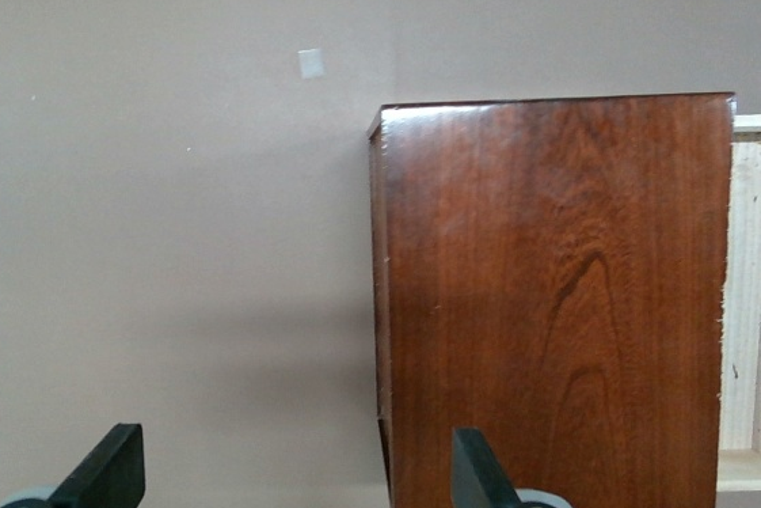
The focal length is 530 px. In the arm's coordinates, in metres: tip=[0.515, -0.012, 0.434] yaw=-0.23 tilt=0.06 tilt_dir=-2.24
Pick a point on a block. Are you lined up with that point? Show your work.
Block: at (551, 231)
Spot straight below the gripper: (331, 241)
Error right in the picture ≈ 0.169 m
Error up in the picture ≈ 0.033 m
Picture right, in the arm's axes = (cos(yaw), sin(yaw)) = (cos(-0.23), sin(-0.23)) = (0.974, -0.228)
Picture up, in the arm's axes = (-sin(yaw), cos(yaw)) = (0.228, 0.974)
Move = error right × picture right + error up × picture up = 0.169 × (0.974, -0.228) + 0.033 × (0.228, 0.974) = (0.172, -0.006) m
Goal = tip + move = (0.515, -0.012) + (0.172, -0.006) = (0.687, -0.018) m
Length of the move = √(0.172² + (-0.006)²) = 0.172 m
Lined up (within 0.02 m)? 0.172 ≥ 0.02, so no
